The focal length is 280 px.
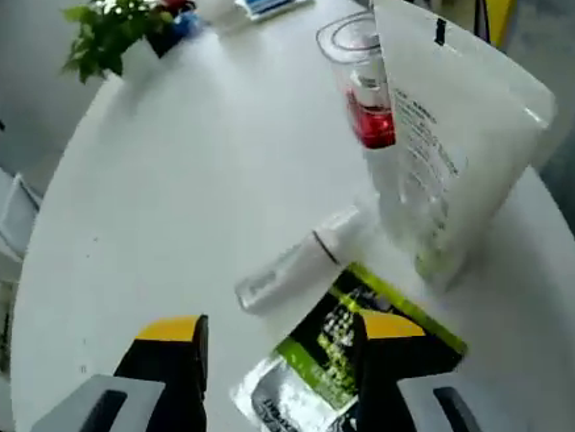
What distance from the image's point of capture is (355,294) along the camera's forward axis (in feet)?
0.668

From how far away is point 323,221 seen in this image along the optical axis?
9.76 inches

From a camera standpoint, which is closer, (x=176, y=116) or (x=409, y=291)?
(x=409, y=291)

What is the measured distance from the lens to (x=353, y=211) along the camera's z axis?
0.785ft

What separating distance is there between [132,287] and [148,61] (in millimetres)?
712

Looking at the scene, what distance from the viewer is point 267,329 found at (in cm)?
22.2

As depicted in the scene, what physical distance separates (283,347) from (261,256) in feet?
0.288

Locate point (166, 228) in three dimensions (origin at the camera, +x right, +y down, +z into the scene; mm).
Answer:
(-155, 18, 336)

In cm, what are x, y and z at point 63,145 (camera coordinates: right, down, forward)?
(-212.1, -63.3, 195.4)

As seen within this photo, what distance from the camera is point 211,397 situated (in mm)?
209

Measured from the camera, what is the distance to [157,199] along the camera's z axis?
373 mm

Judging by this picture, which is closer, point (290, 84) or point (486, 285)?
point (486, 285)

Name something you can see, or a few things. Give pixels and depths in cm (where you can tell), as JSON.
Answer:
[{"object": "potted plant", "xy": [117, 28], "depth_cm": 53.2}, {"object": "small white tube", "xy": [303, 258], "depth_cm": 20.7}, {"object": "tall white pouch", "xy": [454, 148]}, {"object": "white round table", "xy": [192, 162], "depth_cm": 37.6}, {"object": "red band", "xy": [375, 128]}]

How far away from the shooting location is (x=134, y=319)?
0.288 metres

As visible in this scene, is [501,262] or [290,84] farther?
[290,84]

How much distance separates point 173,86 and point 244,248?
19.99 inches

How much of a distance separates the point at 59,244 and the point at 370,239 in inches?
25.70

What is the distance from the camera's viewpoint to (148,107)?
0.581m
